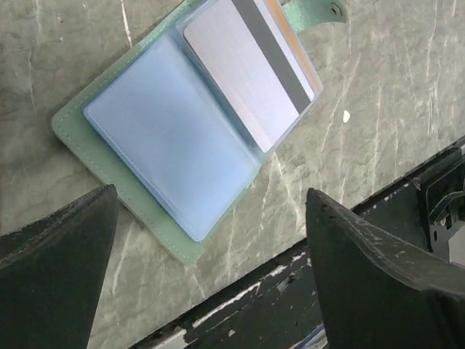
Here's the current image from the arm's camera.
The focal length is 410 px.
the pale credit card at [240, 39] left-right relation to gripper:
Right
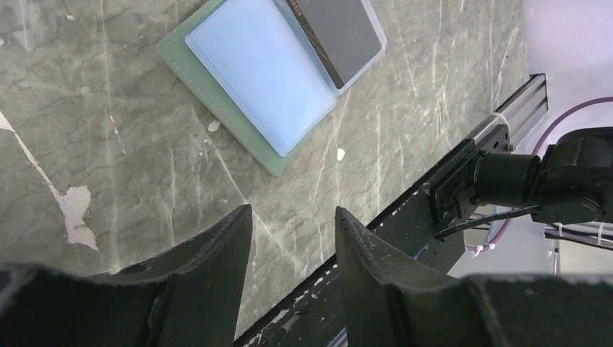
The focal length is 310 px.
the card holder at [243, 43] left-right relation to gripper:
Left
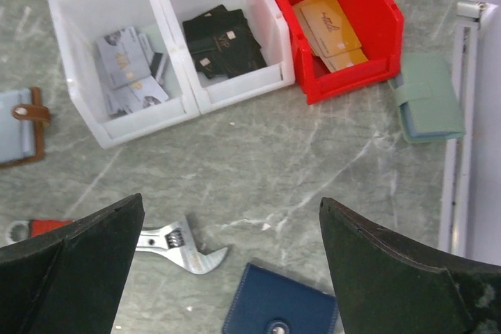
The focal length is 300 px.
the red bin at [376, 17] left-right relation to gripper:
Right
